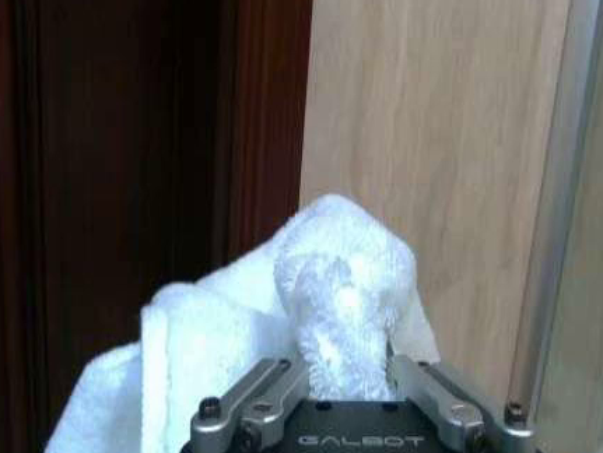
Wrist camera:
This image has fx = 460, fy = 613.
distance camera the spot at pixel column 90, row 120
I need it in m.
0.403

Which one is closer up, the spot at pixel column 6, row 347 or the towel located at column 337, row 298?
towel located at column 337, row 298

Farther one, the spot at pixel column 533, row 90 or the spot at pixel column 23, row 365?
spot at pixel column 533, row 90

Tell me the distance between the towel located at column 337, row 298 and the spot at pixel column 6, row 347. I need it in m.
0.363

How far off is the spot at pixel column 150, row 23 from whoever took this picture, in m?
0.410

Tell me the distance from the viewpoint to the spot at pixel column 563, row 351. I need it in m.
0.701

